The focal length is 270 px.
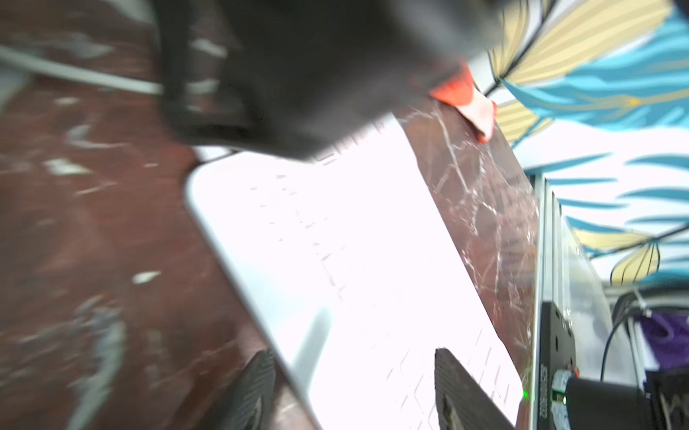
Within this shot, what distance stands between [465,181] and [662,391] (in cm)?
21.2

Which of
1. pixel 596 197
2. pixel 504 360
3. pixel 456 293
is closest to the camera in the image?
pixel 456 293

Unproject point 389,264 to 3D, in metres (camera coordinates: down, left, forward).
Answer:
(0.028, -0.028, 0.163)

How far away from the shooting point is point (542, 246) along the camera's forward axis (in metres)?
0.356

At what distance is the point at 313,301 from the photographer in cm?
12.8

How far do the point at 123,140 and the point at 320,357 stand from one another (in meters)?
0.114

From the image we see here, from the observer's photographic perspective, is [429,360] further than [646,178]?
No

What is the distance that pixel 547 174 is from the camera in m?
0.437

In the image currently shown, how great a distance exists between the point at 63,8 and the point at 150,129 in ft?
0.150

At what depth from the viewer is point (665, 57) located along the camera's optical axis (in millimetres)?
286

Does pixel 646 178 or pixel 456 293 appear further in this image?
pixel 646 178

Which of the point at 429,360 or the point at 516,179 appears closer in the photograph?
the point at 429,360

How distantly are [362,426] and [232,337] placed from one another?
0.077 meters

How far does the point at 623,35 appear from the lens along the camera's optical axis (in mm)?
293

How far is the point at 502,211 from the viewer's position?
0.984 feet

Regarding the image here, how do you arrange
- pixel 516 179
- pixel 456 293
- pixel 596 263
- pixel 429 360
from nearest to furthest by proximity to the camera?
1. pixel 429 360
2. pixel 456 293
3. pixel 516 179
4. pixel 596 263

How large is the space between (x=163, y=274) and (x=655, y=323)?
87.8cm

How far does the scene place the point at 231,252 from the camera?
0.365 ft

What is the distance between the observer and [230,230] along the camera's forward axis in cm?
11.3

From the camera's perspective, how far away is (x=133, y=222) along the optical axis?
9.5cm

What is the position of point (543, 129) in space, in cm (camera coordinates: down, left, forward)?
(-12.3, -30.2, 39.4)

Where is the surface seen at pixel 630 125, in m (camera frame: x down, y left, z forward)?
(-0.111, -0.379, 0.340)

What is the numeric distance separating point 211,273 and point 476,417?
0.097m
